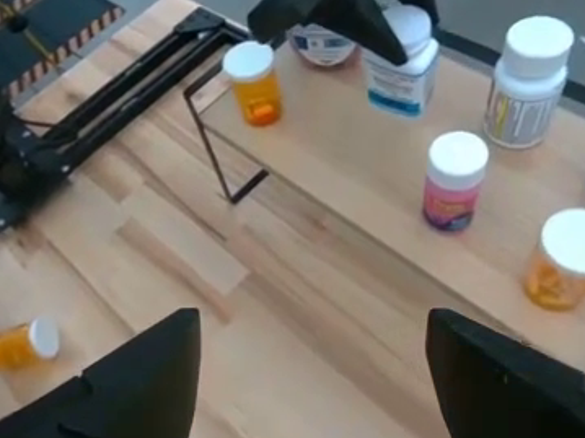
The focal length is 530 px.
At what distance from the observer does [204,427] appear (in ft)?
1.65

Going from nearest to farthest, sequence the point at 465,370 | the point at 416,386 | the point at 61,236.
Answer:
the point at 465,370, the point at 416,386, the point at 61,236

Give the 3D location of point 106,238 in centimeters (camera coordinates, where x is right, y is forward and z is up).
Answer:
(-23.1, 64.6, -2.5)

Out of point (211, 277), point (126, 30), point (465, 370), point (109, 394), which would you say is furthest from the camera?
point (126, 30)

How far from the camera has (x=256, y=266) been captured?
0.59 metres

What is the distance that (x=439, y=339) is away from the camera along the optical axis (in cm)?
10.1

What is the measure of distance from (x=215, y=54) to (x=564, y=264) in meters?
0.62

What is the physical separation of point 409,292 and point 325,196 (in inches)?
6.58

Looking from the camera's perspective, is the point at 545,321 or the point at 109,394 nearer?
the point at 109,394

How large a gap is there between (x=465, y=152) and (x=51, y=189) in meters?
0.55

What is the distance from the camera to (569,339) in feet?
1.18

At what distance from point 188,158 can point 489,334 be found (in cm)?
63.7

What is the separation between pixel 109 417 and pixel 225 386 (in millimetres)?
487

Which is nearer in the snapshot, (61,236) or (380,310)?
(380,310)

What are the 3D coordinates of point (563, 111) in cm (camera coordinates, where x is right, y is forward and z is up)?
(22.8, 46.1, 9.1)

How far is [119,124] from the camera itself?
2.440 ft

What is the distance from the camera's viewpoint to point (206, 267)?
60.3 cm

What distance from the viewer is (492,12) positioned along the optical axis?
1944 millimetres

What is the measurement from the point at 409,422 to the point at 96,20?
92.01 inches

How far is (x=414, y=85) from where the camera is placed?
0.41 meters

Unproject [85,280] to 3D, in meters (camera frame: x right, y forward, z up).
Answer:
(-0.247, 0.617, -0.074)

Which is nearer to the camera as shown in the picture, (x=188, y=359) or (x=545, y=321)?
(x=188, y=359)

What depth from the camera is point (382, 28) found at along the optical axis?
37.2 cm
